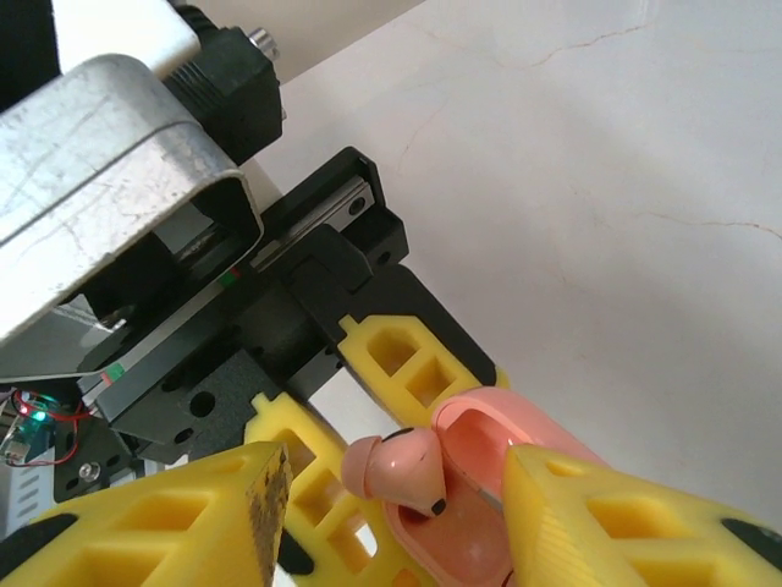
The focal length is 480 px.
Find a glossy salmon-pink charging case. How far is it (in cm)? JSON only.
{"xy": [460, 544], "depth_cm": 10.1}
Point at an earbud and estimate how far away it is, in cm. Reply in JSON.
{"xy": [397, 470], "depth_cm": 9.3}
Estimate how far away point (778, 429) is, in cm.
22.9
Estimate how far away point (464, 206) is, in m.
0.360
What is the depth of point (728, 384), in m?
0.245
